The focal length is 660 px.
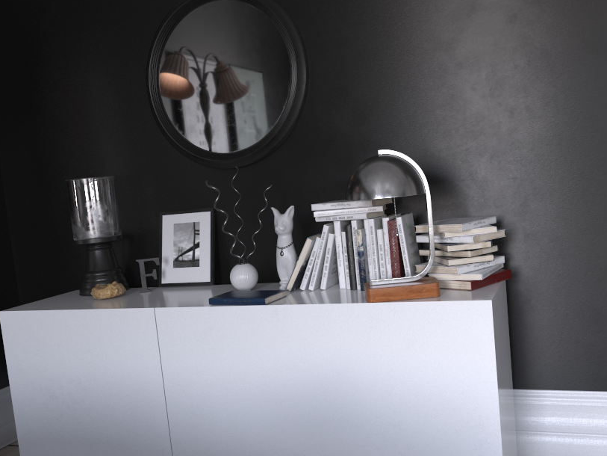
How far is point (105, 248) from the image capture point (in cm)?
360

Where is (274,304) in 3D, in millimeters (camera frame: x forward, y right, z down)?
(2760, -122, 320)

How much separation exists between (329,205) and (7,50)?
7.57 feet

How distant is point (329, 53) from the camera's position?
3.22 m

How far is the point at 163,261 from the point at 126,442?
970 millimetres

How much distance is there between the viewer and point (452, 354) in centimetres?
248

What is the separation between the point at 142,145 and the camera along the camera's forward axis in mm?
3674

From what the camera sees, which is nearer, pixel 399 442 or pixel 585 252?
pixel 399 442

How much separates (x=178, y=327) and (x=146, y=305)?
0.77 ft

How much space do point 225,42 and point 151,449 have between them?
202cm

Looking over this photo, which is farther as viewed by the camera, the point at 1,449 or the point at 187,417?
the point at 1,449

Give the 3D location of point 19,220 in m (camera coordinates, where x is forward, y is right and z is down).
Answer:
(4.06, -1.73, -0.04)

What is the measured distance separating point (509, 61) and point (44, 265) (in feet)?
9.42

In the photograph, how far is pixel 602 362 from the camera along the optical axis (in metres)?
2.90

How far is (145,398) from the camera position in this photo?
304 cm

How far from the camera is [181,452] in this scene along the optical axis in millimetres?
2995

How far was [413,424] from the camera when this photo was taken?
2.57 metres

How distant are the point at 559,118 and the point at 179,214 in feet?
6.45

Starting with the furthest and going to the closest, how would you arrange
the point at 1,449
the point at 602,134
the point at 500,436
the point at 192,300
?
the point at 1,449 > the point at 192,300 > the point at 602,134 > the point at 500,436

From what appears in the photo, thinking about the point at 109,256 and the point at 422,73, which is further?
the point at 109,256

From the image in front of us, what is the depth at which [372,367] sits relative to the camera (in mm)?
2610

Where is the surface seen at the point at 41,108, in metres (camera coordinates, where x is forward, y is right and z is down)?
(3.90, -1.53, -0.70)

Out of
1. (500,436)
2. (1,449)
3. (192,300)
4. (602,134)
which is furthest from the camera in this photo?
(1,449)
